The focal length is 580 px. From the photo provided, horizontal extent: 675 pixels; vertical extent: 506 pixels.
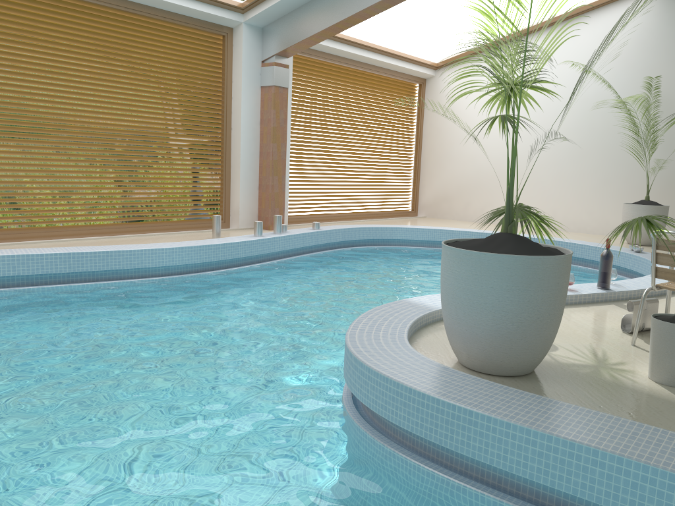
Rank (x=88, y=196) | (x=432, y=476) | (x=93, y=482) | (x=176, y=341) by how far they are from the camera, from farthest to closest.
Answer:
(x=88, y=196), (x=176, y=341), (x=432, y=476), (x=93, y=482)

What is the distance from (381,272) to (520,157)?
18.4 feet

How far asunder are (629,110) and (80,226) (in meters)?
7.95

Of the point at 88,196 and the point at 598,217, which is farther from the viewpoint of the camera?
the point at 88,196

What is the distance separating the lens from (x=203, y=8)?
8.03 metres

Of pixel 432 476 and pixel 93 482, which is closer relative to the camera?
pixel 93 482

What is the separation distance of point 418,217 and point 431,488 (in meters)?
10.7

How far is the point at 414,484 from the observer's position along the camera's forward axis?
7.88 feet

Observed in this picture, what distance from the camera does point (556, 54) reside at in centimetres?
1090

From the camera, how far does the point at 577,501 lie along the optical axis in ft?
7.27

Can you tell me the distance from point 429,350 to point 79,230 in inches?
219

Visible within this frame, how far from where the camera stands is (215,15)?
26.9 feet

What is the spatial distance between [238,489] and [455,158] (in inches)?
431

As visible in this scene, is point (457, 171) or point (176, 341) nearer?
point (176, 341)

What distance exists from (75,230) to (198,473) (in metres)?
5.71

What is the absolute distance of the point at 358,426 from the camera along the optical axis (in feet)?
9.57

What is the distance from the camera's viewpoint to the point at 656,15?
32.1ft

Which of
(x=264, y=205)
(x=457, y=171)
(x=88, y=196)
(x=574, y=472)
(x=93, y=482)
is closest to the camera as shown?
(x=574, y=472)

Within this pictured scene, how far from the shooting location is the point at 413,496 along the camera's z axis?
7.59ft

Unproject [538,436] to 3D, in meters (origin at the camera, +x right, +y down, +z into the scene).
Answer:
(0.75, 0.69, 2.19)

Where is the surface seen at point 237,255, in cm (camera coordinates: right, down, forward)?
(-121, 3, 711)

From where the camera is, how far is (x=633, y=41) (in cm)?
1003

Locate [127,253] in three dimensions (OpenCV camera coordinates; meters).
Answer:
(-2.19, 0.00, 6.09)
